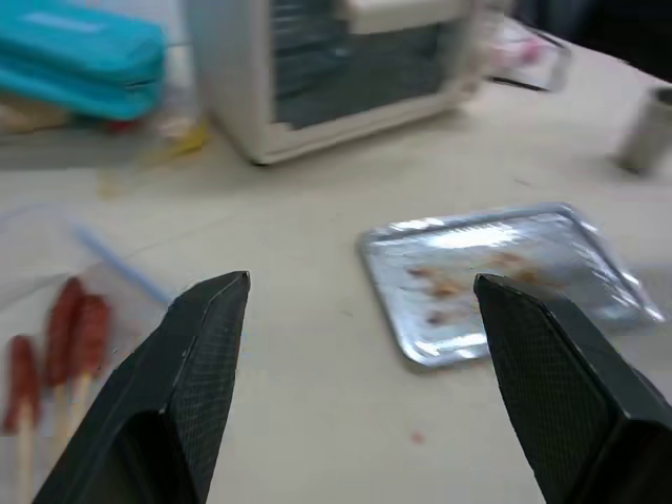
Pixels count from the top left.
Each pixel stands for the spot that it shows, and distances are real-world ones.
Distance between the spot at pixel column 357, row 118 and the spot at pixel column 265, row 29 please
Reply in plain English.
That's roughly 128 mm.

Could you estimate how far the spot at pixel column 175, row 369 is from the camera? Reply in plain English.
The spot at pixel column 175, row 369 sits about 63 mm away.

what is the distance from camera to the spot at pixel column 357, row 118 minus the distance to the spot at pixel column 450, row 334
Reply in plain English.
The gap is 114 mm.

